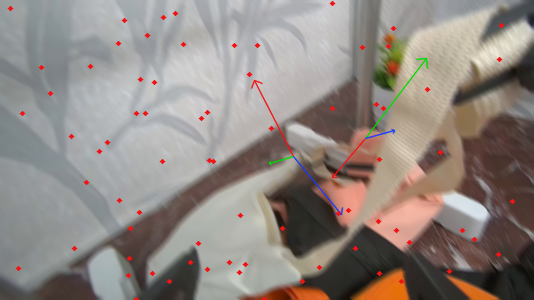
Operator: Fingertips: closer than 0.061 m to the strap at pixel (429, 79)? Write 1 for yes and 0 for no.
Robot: 0
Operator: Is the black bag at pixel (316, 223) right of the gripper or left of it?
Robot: Right
